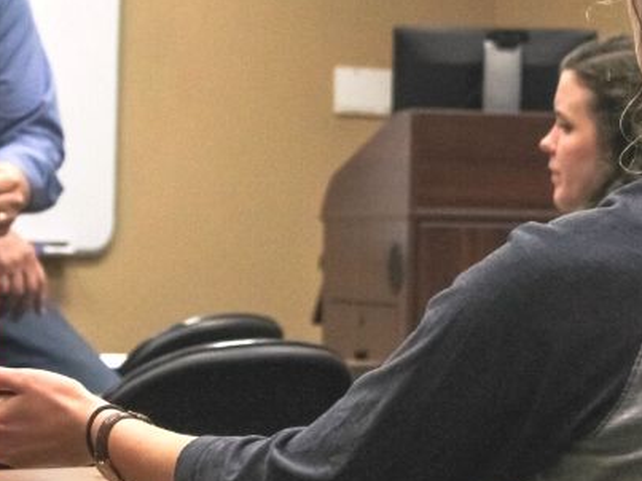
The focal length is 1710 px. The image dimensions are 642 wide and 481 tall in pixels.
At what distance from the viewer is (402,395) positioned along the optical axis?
118 cm

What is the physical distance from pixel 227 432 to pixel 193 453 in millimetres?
1026

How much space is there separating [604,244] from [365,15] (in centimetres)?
519

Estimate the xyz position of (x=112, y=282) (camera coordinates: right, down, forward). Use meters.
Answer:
(-0.71, 0.14, 5.79)

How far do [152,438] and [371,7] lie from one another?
16.7 ft

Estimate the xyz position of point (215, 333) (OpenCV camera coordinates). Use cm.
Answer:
(-20, 17, 319)

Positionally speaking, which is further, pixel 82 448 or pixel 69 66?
pixel 69 66

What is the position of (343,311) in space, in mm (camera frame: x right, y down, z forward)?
(67, 215, 5229)

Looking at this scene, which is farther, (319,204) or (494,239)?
(319,204)

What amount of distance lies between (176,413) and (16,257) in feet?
3.64

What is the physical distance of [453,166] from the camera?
4.51 meters

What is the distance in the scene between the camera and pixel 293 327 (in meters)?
6.19

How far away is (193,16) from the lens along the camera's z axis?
5.91 meters

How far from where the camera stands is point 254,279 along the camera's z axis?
6086 millimetres

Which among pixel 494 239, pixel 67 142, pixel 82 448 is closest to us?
pixel 82 448

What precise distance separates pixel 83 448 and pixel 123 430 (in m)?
0.06

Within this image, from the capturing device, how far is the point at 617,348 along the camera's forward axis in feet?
3.87

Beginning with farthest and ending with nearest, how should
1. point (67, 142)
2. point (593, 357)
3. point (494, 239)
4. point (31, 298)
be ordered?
point (67, 142) > point (494, 239) > point (31, 298) > point (593, 357)

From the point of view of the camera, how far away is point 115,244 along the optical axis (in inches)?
228

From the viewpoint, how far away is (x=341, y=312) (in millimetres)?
5245

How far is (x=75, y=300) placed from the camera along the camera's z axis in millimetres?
5728

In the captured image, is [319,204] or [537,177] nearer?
[537,177]

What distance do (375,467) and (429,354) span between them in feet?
0.30
